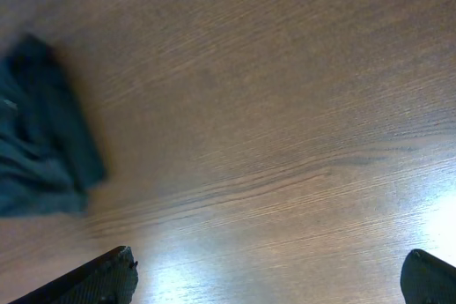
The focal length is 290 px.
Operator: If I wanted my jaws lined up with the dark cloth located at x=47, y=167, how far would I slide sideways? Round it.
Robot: 0.32 m left to line up with the dark cloth located at x=47, y=167.
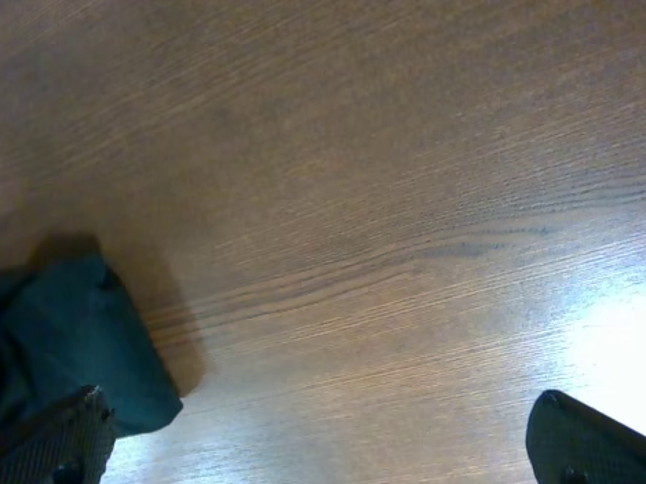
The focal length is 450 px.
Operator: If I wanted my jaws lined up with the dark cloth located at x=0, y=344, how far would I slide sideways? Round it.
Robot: 0.27 m left to line up with the dark cloth located at x=0, y=344.
